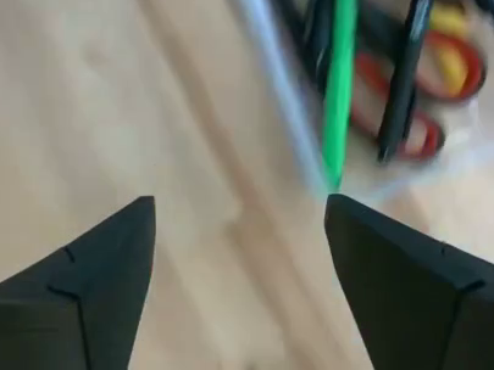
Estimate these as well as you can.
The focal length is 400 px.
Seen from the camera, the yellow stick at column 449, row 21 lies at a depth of 21.5 cm.
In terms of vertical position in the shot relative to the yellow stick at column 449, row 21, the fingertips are further down.
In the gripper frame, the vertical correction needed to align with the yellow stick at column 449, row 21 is 4.7 cm up.
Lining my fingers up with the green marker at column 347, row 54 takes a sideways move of 5.4 cm right.
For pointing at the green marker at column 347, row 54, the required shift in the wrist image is up.
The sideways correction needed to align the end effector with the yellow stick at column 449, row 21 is 11.8 cm right.
